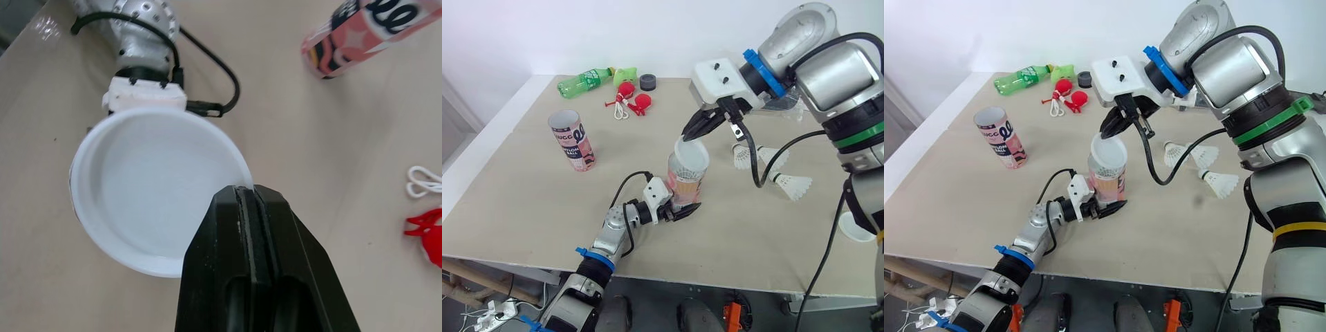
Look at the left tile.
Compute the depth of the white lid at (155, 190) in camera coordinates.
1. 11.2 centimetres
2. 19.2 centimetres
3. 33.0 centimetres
1
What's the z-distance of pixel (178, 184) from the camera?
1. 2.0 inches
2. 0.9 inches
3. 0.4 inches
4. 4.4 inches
4
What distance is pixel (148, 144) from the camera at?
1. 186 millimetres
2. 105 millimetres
2
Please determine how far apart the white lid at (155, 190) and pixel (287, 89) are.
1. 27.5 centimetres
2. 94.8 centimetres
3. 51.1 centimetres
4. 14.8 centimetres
1
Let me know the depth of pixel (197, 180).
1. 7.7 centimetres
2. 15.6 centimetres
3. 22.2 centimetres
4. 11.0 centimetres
4
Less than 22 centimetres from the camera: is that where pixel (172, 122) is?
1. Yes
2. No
1
